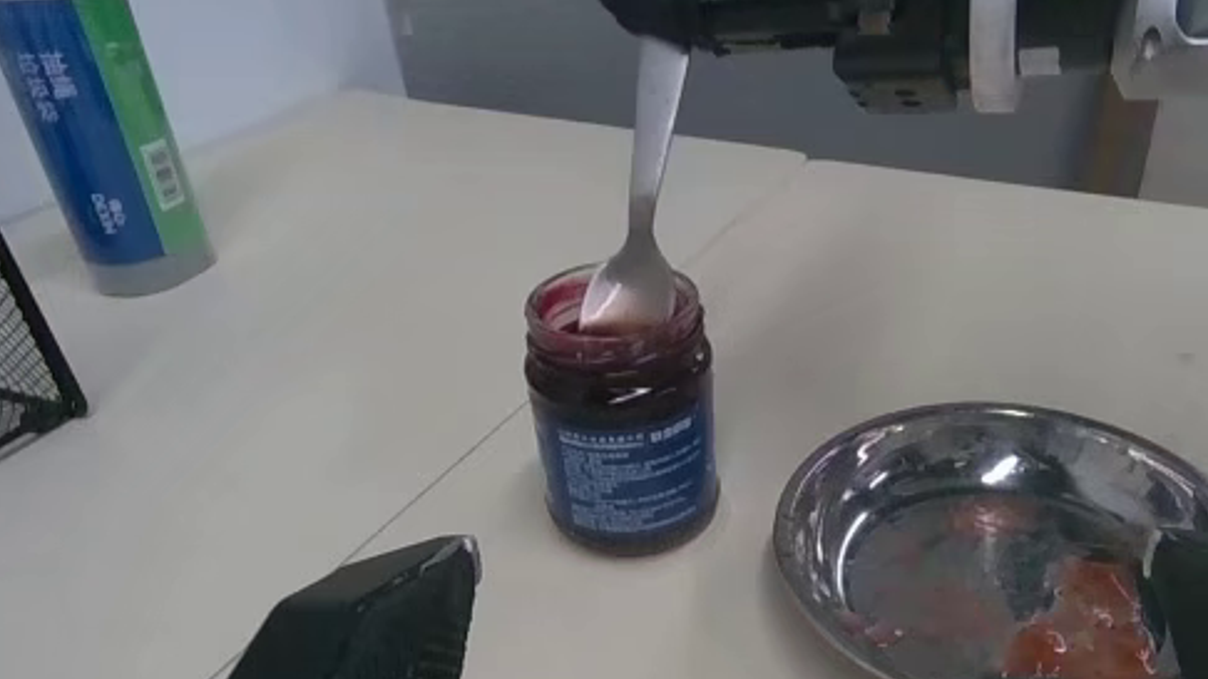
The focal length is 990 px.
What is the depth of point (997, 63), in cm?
22.6
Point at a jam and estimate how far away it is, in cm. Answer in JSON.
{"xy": [622, 384], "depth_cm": 27.4}
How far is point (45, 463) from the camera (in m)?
0.366
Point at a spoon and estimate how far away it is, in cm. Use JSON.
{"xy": [642, 175], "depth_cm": 27.0}
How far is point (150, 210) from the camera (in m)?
0.463
